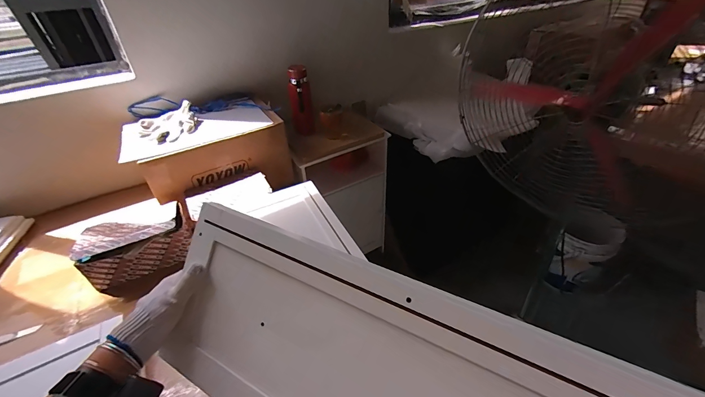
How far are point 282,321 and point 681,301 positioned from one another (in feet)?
6.345

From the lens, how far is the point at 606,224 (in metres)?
1.555

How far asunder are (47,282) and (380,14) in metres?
1.561

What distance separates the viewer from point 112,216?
107.1 centimetres

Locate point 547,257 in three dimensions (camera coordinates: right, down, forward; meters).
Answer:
(0.714, 0.217, 1.158)

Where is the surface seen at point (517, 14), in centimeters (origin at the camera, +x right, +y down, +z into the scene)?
(98.3, -109.4, 187.5)

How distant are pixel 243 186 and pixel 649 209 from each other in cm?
183.4

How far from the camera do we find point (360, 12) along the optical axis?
4.608 feet

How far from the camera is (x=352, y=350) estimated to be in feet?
1.342

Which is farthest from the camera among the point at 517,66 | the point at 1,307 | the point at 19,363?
the point at 517,66

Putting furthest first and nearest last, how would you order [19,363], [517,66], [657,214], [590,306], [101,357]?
[517,66]
[590,306]
[657,214]
[19,363]
[101,357]

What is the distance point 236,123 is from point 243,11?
45.1 cm

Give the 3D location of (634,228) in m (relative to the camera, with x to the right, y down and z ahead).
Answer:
(1.398, 0.149, 1.575)

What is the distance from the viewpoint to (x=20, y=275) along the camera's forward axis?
33.65 inches

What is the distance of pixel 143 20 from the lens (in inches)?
38.72

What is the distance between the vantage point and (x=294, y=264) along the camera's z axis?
0.428 m

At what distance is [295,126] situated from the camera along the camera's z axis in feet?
4.048

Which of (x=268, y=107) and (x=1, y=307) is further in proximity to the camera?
(x=268, y=107)

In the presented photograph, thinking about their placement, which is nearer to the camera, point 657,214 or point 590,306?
point 657,214

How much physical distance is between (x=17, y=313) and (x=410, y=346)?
97.5cm

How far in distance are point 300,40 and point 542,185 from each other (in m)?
1.092

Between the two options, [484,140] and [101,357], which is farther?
[484,140]

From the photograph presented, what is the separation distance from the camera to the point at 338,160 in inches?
59.24
